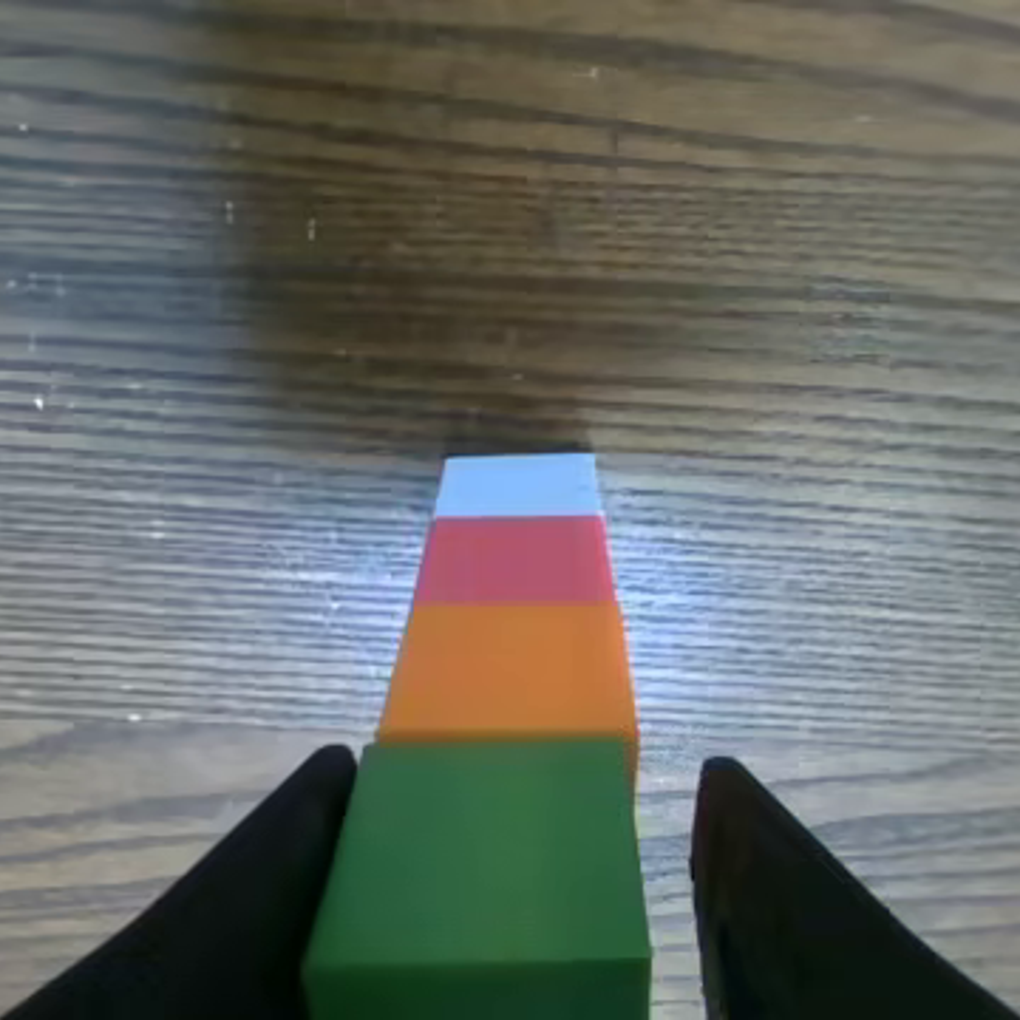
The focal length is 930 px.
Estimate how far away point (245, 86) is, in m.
0.138
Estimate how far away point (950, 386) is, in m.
0.156
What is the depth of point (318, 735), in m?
0.185
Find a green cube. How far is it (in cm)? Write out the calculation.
Position in the image: (480, 922)
Endpoints: (330, 879), (641, 879)
Apparent size = 641 − 330 = 311 px
Real size ≈ 2.5 cm
Distance from the camera = focal length × real size ÷ apparent size = 930 × 2.5 ÷ 311 = 7.5 cm
